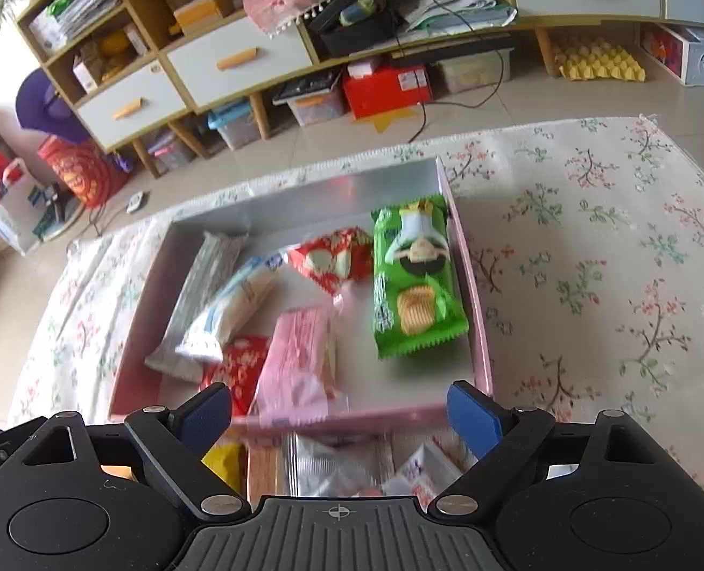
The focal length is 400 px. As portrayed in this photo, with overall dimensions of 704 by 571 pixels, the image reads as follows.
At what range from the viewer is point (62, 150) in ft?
3.65

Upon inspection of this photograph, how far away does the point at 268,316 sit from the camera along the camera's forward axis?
30.3cm

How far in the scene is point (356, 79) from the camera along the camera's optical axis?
0.96 metres

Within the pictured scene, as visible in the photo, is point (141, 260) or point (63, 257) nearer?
point (141, 260)

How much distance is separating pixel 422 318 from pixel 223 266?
0.573ft

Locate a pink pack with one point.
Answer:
(297, 366)

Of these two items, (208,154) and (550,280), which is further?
(208,154)

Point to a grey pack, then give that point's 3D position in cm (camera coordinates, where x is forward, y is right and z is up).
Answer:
[202,277], at (30.8, -12.0, 0.7)

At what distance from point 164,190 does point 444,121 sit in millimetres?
882

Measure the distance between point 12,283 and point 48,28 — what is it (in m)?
1.15

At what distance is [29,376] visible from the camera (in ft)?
1.19

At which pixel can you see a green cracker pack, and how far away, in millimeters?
(415, 280), 238 millimeters

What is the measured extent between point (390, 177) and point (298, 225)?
0.09 metres

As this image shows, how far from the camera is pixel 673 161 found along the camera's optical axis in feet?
0.91

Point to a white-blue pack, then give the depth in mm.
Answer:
(231,305), 270 mm

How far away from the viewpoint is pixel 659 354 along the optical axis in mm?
197

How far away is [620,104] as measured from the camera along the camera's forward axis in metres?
0.80

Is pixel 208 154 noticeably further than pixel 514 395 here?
Yes

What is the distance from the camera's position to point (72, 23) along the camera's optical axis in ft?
2.39

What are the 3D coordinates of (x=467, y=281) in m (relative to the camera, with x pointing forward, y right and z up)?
(0.231, 0.068, 0.002)

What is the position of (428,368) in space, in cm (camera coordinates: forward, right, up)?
(24.5, 4.8, -5.1)
